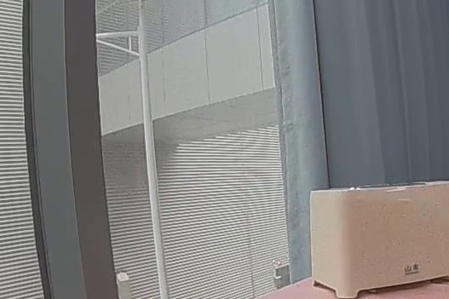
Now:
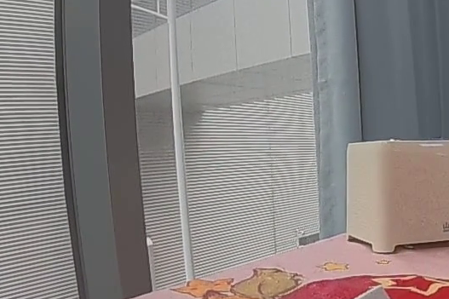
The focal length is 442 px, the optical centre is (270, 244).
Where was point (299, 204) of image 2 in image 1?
[272, 236]
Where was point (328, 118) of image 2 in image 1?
[294, 159]
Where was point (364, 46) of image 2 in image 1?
[328, 88]
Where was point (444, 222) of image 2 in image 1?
[405, 265]
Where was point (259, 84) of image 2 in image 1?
[226, 127]
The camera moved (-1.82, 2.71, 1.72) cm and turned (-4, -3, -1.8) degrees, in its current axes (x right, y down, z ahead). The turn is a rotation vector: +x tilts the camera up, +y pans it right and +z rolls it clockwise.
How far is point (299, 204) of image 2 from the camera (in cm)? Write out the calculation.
Same point in image 1: (272, 236)
Lens distortion: small
Corrected for the turn = (272, 236) rotated by (4, 3, 1.8) degrees = (296, 205)
Disparity in x = 296 − 299 = -3 px, too small to triangulate
Estimated depth ≈ 134.0 cm
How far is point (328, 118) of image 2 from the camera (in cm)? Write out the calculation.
Same point in image 1: (294, 159)
Lens distortion: small
Corrected for the turn = (294, 159) rotated by (4, 3, 1.8) degrees = (321, 127)
Disparity in y = 127 − 118 = 9 px, too small to triangulate
Estimated depth ≈ 111.4 cm
